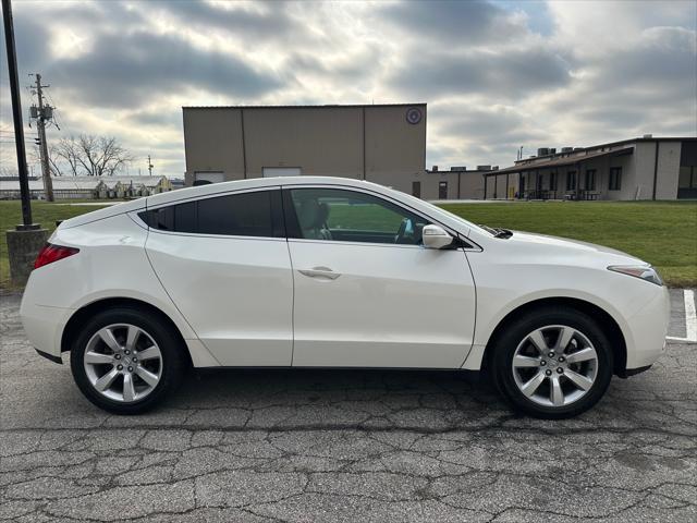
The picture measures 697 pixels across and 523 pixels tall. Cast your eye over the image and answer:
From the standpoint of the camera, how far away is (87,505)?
8.11ft

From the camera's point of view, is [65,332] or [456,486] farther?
[65,332]

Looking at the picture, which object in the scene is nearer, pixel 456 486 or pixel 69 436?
pixel 456 486

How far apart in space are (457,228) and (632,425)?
1742 mm

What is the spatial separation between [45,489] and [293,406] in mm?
1561

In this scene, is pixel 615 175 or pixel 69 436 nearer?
pixel 69 436

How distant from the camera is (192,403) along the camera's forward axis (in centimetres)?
365

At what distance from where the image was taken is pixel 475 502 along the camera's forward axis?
2488 millimetres

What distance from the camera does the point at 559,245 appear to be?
348cm

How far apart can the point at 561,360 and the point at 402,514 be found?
5.16 ft

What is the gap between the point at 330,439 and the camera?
3113 mm

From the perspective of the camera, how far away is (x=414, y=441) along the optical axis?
3.09 meters

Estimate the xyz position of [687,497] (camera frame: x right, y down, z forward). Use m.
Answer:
(1.72, 1.20, 2.50)

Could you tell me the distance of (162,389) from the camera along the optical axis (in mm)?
3395

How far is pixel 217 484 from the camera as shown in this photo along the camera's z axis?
8.68 feet

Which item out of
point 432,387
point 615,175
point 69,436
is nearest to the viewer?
point 69,436

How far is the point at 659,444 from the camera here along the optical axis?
3031 millimetres

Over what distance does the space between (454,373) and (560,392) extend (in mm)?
695

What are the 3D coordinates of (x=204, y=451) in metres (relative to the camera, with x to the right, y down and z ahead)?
(-0.87, 1.15, 2.98)

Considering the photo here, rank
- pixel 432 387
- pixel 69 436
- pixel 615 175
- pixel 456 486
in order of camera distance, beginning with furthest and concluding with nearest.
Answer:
1. pixel 615 175
2. pixel 432 387
3. pixel 69 436
4. pixel 456 486

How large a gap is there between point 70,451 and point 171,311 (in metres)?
1.01

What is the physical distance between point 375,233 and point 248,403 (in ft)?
5.13

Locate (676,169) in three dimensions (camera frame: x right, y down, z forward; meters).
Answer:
(24.38, -6.83, 36.59)
